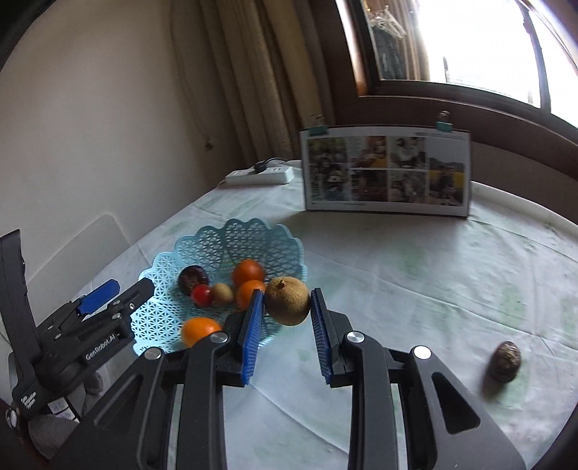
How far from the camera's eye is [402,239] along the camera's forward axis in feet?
0.927

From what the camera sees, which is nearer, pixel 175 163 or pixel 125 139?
pixel 125 139

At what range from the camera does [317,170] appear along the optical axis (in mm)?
360

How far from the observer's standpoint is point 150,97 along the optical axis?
573 mm

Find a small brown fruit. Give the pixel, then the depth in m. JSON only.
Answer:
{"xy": [221, 293], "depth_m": 0.241}

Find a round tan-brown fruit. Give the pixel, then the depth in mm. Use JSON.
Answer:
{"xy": [289, 309], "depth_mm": 111}

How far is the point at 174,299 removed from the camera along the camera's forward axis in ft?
0.858

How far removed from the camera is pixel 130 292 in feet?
0.486

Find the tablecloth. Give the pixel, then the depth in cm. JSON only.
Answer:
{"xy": [415, 282], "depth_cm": 22.1}

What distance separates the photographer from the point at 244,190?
0.535m

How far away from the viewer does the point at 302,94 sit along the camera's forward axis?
651 mm

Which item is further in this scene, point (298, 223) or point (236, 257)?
point (298, 223)

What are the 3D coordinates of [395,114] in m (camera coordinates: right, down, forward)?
(0.361, -0.410, 0.590)

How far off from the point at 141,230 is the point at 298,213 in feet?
2.126

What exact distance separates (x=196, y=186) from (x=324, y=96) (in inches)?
24.13

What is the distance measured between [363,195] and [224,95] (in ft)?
2.544

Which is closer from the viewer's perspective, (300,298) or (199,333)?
(300,298)

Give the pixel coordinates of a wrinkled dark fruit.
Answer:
(505, 362)

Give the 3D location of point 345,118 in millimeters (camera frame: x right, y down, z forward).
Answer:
(218, -449, 721)

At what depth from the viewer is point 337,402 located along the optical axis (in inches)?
5.65

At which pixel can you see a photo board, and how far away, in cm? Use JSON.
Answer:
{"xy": [387, 170], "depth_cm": 31.4}

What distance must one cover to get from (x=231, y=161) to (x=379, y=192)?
0.738 meters
